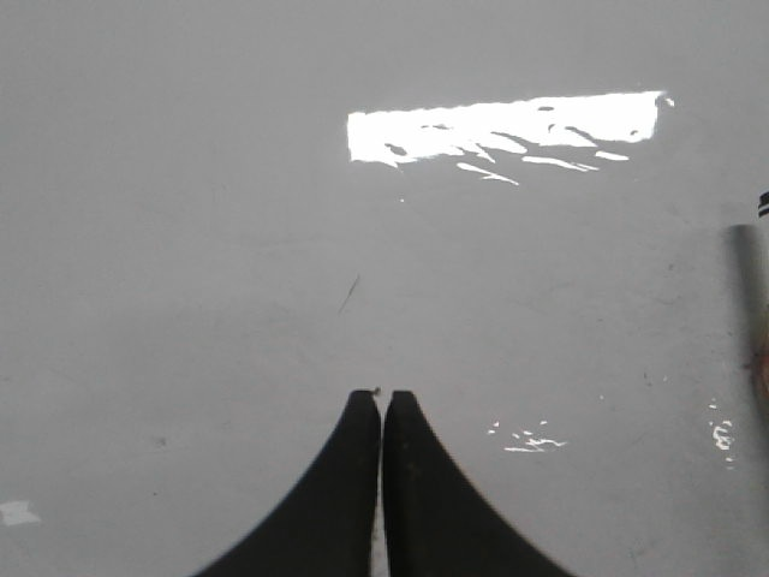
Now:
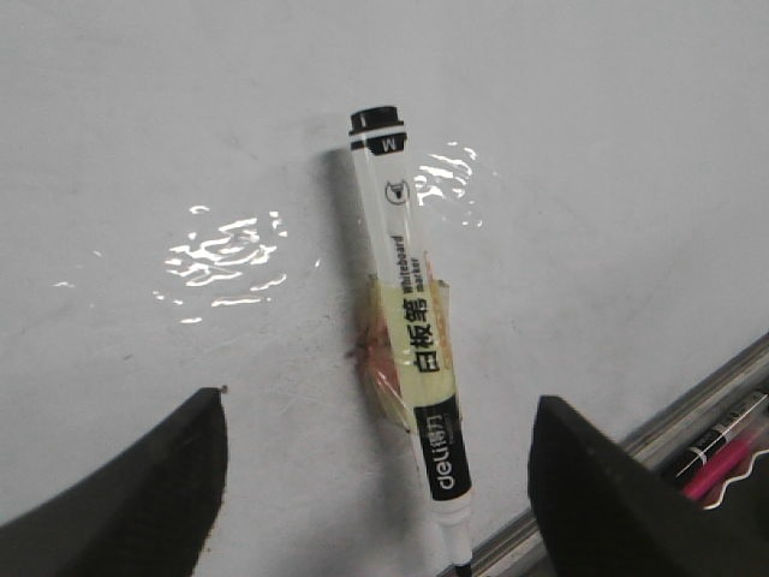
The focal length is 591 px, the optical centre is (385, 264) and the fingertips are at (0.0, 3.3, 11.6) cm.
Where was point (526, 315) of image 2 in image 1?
out of view
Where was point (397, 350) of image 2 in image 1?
out of view
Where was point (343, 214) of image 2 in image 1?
[746, 269]
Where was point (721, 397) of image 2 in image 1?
out of view
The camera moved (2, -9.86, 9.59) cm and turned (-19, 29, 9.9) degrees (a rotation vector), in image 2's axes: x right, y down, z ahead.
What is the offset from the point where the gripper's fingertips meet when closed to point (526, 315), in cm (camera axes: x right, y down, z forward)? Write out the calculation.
Same point in image 1: out of view, so can't triangulate
Estimated depth ≈ 21.6 cm
Right of the camera = (x − centre x) × depth ÷ focal length = (526 − 385) × 21.6 ÷ 591 = 5.2 cm
Down from the camera = (y − centre y) × depth ÷ focal length = (315 − 264) × 21.6 ÷ 591 = 1.9 cm
From the fingertips = (right, down, depth) − fingertips = (5.2, 1.9, 21.6) − (0.0, 3.3, 11.6) = (5.2, -1.4, 10.0) cm
Is that point where the fingertips would close? no
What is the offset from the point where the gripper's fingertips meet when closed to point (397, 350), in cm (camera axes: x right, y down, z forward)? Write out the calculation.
Same point in image 1: out of view, so can't triangulate
Estimated depth ≈ 16.3 cm
Right of the camera = (x − centre x) × depth ÷ focal length = (397 − 385) × 16.3 ÷ 591 = 0.3 cm
Down from the camera = (y − centre y) × depth ÷ focal length = (350 − 264) × 16.3 ÷ 591 = 2.4 cm
From the fingertips = (right, down, depth) − fingertips = (0.3, 2.4, 16.3) − (0.0, 3.3, 11.6) = (0.3, -0.9, 4.7) cm
Is that point where the fingertips would close? no
